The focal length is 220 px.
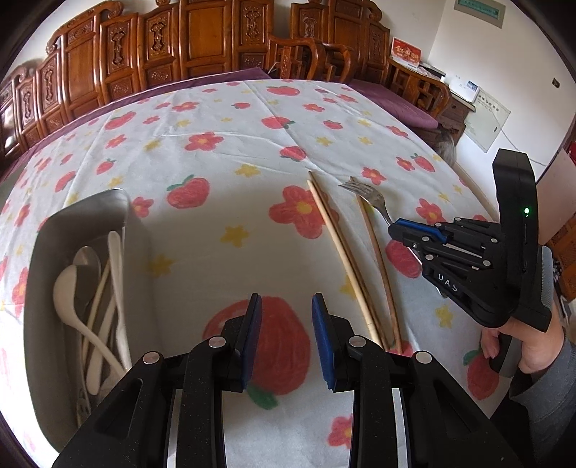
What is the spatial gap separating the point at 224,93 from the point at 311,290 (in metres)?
0.458

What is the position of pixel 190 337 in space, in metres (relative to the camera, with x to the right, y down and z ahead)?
(-0.072, 0.068, 0.142)

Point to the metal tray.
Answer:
[39,252]

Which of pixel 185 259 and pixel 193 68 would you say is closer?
pixel 185 259

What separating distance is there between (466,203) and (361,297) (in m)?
0.297

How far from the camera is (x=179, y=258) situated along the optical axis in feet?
0.577

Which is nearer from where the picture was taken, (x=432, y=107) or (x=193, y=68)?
(x=193, y=68)

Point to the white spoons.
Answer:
[72, 298]

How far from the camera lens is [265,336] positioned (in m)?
0.152

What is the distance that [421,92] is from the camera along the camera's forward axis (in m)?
0.885

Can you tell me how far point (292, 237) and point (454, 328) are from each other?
193 millimetres

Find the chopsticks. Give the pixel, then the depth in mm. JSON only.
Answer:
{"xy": [346, 259], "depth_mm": 194}

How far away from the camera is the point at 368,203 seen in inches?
9.38

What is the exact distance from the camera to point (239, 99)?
1.220 ft

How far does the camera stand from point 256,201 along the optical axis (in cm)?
22.1

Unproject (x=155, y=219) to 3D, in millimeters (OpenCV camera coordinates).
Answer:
(-133, -25, 194)

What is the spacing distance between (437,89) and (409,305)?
1.300 meters

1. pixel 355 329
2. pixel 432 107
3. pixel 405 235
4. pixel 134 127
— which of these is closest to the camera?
pixel 355 329

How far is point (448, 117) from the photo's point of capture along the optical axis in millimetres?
989

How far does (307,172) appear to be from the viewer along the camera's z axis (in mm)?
257
